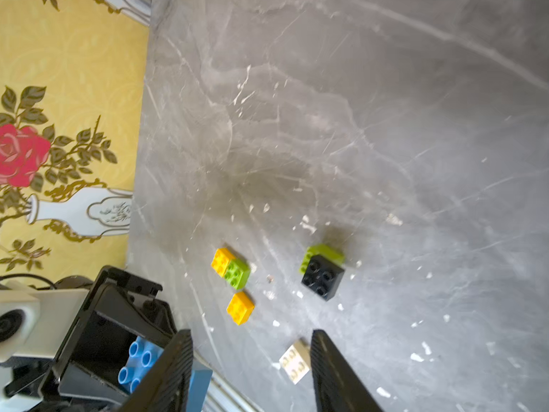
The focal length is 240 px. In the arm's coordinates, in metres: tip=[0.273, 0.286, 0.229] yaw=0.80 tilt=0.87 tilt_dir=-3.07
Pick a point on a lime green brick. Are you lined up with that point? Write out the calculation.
Lime green brick: at (237, 273)
Going straight down, the gripper lands at: (383, 269)
Gap right in the image ≈ -0.193 m
Gap up in the image ≈ -0.027 m
Image right, in the arm's axes = (cos(yaw), sin(yaw)) = (cos(0.80), sin(0.80)) = (0.697, 0.717)
Image up, in the arm's axes = (-sin(yaw), cos(yaw)) = (-0.717, 0.697)
Move = gap right × image right + gap up × image up = -0.193 × (0.697, 0.717) + (-0.027) × (-0.717, 0.697) = (-0.115, -0.157) m
New position = tip + move = (0.273, 0.286) + (-0.115, -0.157) = (0.158, 0.129) m
Distance to move = √((-0.115)² + (-0.157)²) = 0.195 m
Lined up (within 0.02 m)? 0.195 ≥ 0.02, so no
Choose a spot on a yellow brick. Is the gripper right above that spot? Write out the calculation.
Yellow brick: at (222, 255)
Going straight down, the gripper lands at: (383, 269)
Gap right in the image ≈ -0.227 m
Gap up in the image ≈ -0.004 m
Image right, in the arm's axes = (cos(yaw), sin(yaw)) = (cos(0.80), sin(0.80)) = (0.697, 0.717)
Image up, in the arm's axes = (-sin(yaw), cos(yaw)) = (-0.717, 0.697)
Move = gap right × image right + gap up × image up = -0.227 × (0.697, 0.717) + (-0.004) × (-0.717, 0.697) = (-0.155, -0.166) m
New position = tip + move = (0.273, 0.286) + (-0.155, -0.166) = (0.118, 0.120) m
Distance to move = √((-0.155)² + (-0.166)²) = 0.227 m
Lined up (within 0.02 m)? 0.227 ≥ 0.02, so no
